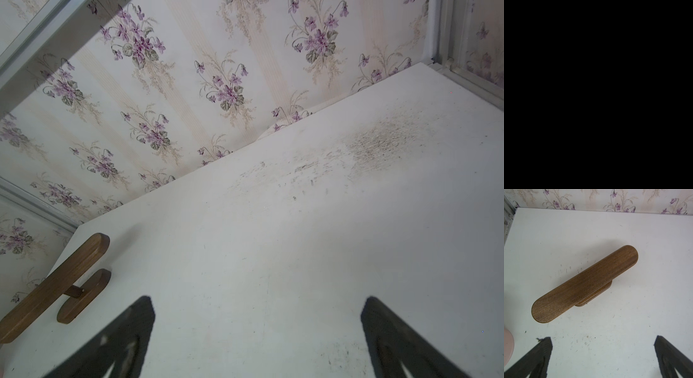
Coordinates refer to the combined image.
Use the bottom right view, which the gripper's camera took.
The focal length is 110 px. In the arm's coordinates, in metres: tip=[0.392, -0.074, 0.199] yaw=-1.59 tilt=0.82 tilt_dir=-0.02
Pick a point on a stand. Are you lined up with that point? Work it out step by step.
Stand: at (584, 283)
Spot straight below the gripper: (604, 330)
Gap right in the image ≈ -0.042 m
Gap up in the image ≈ 0.088 m
Image right, in the arm's axes = (cos(yaw), sin(yaw)) = (cos(-1.59), sin(-1.59)) = (-0.019, -1.000)
Image up, in the arm's axes = (-sin(yaw), cos(yaw)) = (1.000, -0.019)
Move = gap right · image right + gap up · image up = -0.042 · (-0.019, -1.000) + 0.088 · (1.000, -0.019) = (0.089, 0.040) m
New position = tip + move = (0.392, -0.074) + (0.089, 0.040) = (0.481, -0.034) m
Length of the move = √(0.089² + 0.040²) = 0.098 m
Lined up (within 0.02 m)? 0.098 ≥ 0.02, so no
